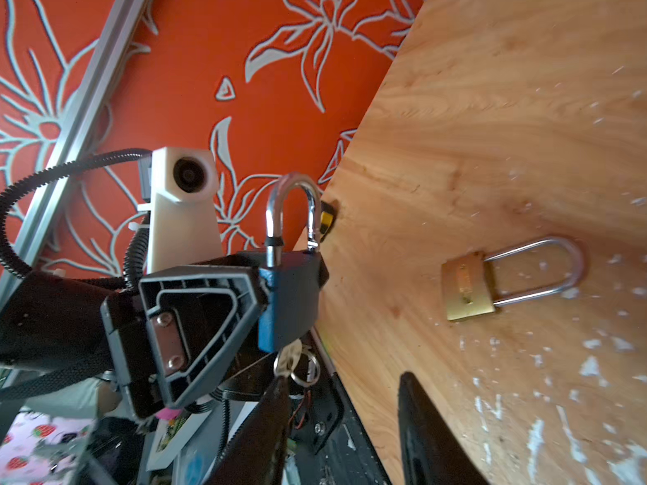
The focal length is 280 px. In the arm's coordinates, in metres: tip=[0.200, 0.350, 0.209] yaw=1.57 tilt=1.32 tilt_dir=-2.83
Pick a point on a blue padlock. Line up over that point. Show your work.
Blue padlock: pixel (288, 294)
Going straight down, the gripper lands at: (558, 430)
Offset right in the picture: about -0.019 m
Offset up in the picture: about 0.035 m
Picture right, in the arm's axes = (cos(yaw), sin(yaw)) = (cos(1.57), sin(1.57)) = (0.001, 1.000)
Picture up, in the arm's axes = (-sin(yaw), cos(yaw)) = (-1.000, 0.001)
Move = offset right * picture right + offset up * picture up = -0.019 * (0.001, 1.000) + 0.035 * (-1.000, 0.001) = (-0.035, -0.019) m
Target = tip + move = (0.200, 0.350) + (-0.035, -0.019) = (0.165, 0.331) m
Distance to move = sqrt((-0.035)^2 + (-0.019)^2) = 0.040 m
Lined up to begin with (within 0.02 m)? 0.040 >= 0.02, so no
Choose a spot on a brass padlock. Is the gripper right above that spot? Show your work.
Brass padlock: pixel (468, 289)
Going straight down, the gripper lands at: (558, 430)
Offset right in the picture: about -0.023 m
Offset up in the picture: about 0.104 m
Picture right, in the arm's axes = (cos(yaw), sin(yaw)) = (cos(1.57), sin(1.57)) = (0.001, 1.000)
Picture up, in the arm's axes = (-sin(yaw), cos(yaw)) = (-1.000, 0.001)
Move = offset right * picture right + offset up * picture up = -0.023 * (0.001, 1.000) + 0.104 * (-1.000, 0.001) = (-0.104, -0.023) m
Target = tip + move = (0.200, 0.350) + (-0.104, -0.023) = (0.096, 0.327) m
Distance to move = sqrt((-0.104)^2 + (-0.023)^2) = 0.107 m
Lined up (within 0.02 m)? 0.107 >= 0.02, so no
